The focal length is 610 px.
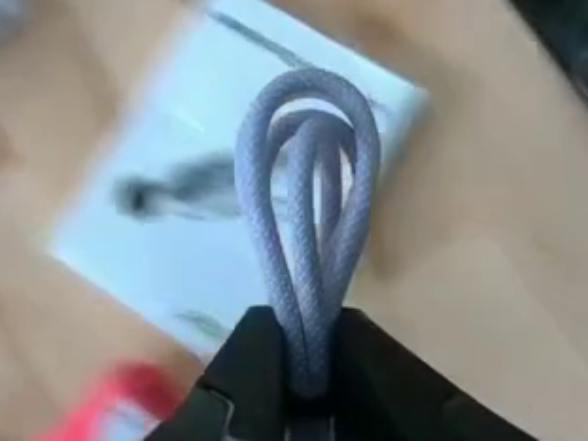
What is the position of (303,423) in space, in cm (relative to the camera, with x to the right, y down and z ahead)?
(0.1, 3.2, 9.5)

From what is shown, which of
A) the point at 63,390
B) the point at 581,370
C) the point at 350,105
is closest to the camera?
the point at 350,105

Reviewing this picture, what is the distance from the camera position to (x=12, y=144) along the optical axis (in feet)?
0.790

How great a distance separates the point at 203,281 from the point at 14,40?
0.428 feet

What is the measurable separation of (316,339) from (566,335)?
0.146 metres

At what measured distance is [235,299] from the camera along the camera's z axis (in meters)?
0.206

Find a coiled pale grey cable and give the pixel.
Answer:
(309, 175)

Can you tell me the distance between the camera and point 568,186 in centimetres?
21.4

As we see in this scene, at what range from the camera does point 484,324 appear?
0.698 ft

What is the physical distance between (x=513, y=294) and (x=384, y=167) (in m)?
0.062

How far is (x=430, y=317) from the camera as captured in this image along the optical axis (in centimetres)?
21.4

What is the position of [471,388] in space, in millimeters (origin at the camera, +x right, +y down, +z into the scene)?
(61, 58, 211)

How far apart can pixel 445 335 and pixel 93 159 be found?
0.147 meters

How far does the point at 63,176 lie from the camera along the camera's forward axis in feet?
0.777

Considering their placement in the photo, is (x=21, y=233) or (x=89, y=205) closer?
(x=89, y=205)

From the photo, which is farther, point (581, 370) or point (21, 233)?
point (21, 233)

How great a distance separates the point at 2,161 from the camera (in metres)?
0.241

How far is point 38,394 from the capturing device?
22.9 cm
